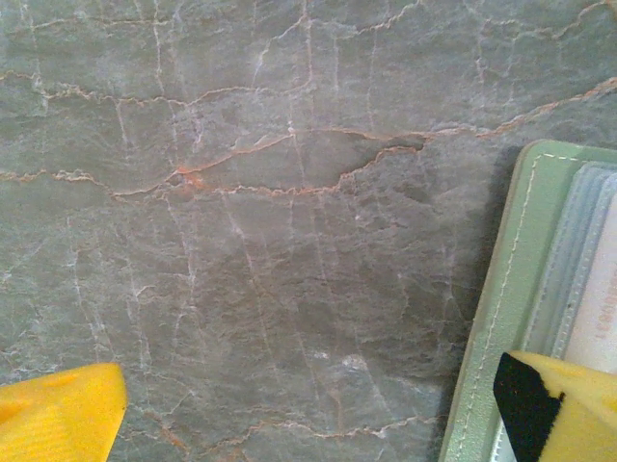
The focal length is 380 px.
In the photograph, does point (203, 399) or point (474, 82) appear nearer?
point (474, 82)

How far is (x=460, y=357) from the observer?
0.355 feet

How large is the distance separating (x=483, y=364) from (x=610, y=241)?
0.043 meters

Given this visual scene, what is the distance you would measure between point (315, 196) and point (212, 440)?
0.295 ft

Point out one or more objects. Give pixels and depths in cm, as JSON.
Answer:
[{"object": "counter", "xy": [289, 192], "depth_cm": 11.2}]

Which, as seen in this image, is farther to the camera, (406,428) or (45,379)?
(406,428)

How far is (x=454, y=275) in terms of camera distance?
105 millimetres

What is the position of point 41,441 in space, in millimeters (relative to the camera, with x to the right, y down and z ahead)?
(-47, 38, 68)

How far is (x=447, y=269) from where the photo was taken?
0.346 ft

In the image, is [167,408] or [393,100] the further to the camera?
[167,408]

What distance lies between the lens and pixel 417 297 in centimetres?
10.8

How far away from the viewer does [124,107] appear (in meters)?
0.119

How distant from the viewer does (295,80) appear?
4.22 inches

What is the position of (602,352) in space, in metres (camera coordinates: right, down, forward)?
(0.073, 0.030, 0.092)

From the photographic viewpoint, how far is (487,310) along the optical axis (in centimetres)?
10.1

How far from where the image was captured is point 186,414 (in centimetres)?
12.9

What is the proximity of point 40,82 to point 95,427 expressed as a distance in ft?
0.358

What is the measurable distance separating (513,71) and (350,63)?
4.2 centimetres
